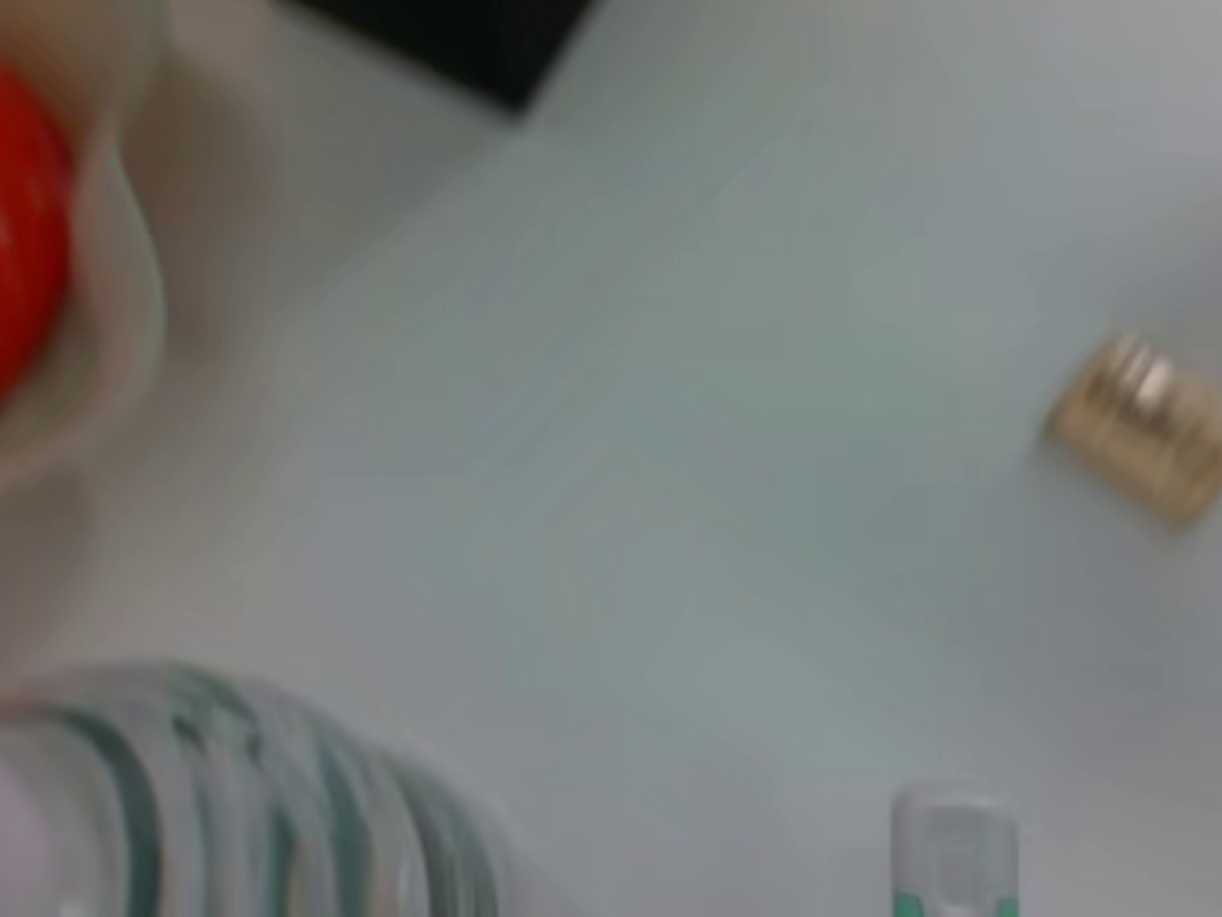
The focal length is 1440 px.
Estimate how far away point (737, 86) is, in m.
0.299
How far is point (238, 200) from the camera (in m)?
0.305
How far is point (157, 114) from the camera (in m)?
0.313
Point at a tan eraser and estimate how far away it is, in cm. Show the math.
Location: (1152, 425)
Opposite edges: (1113, 484), (1188, 372)
Size in the image = √((1188 - 1113)² + (484 - 372)²) = 135 px
Real size ≈ 2.4 cm
Distance from the camera = focal length · real size / size in the image = 1440 · 2.4 / 135 = 25.6 cm
